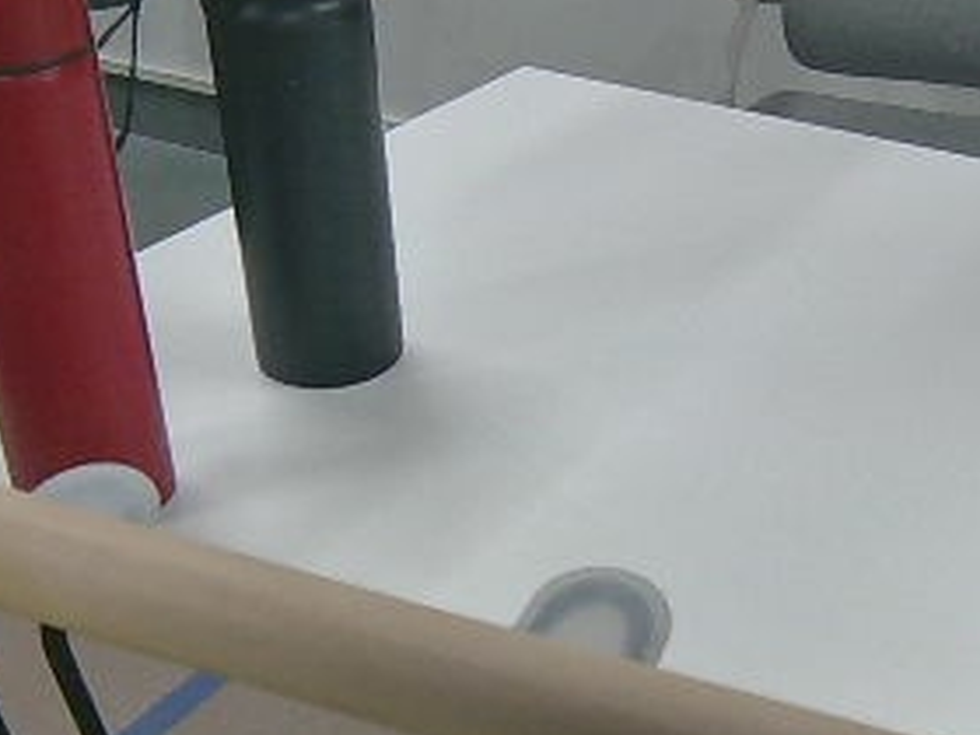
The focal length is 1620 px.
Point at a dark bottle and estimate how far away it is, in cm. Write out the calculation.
Location: (285, 15)
Edge pixels: (226, 138), (379, 116)
Size in pixels = sqrt((379 - 226)**2 + (138 - 116)**2) = 155 px
Real size ~ 6.7 cm
Depth = focal length * real size / size in pixels = 1620 * 6.7 / 155 = 70.0 cm
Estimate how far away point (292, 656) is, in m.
0.173
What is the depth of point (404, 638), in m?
0.170
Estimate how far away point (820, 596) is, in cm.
64.6
